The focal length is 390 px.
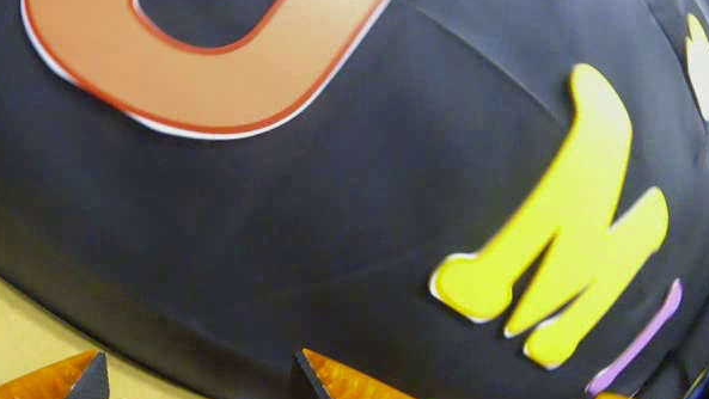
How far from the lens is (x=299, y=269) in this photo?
0.339m

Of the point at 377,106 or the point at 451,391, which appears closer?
the point at 377,106

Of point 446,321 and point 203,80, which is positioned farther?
point 446,321

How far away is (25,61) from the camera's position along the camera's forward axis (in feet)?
0.681

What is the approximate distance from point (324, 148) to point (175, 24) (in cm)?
16.2

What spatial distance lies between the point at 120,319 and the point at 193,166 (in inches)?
9.37

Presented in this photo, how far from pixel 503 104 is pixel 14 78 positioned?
43.9 cm

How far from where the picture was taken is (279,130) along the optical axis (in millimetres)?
289

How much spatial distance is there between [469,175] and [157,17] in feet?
0.993

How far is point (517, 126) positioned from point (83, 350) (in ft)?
1.927

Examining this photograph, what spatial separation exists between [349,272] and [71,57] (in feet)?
1.055

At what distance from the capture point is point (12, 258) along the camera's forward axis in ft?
0.993

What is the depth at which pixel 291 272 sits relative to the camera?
13.33 inches

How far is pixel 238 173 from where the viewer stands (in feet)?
0.965

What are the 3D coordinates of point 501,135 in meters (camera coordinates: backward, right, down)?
(-0.346, 0.146, -0.066)

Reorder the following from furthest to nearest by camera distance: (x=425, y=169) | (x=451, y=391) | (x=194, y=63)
(x=451, y=391) → (x=425, y=169) → (x=194, y=63)

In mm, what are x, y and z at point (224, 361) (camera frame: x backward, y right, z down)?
(-388, -137, 215)

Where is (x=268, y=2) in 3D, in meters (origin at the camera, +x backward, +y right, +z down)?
(-0.260, -0.053, -0.175)

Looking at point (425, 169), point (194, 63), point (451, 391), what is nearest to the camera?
point (194, 63)

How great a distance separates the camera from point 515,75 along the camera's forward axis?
0.339 meters

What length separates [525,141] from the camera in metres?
0.355

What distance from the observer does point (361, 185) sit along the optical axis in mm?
323

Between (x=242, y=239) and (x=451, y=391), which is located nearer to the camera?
(x=242, y=239)
